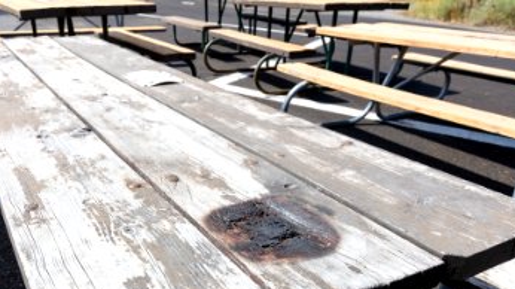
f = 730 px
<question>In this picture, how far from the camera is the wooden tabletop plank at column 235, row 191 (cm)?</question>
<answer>193.1 centimetres</answer>
